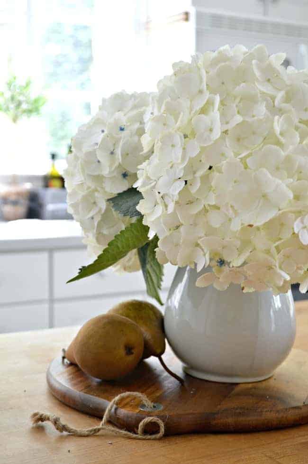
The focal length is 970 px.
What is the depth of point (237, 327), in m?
1.035
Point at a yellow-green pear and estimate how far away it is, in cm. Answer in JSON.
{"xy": [145, 324], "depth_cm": 110.5}
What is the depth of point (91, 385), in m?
1.055
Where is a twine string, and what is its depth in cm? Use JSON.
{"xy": [107, 422], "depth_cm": 99.1}
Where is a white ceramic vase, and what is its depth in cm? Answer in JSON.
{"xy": [228, 329], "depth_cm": 103.7}
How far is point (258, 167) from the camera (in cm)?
92.1
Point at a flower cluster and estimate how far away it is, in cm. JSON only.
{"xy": [106, 168], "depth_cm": 105.2}
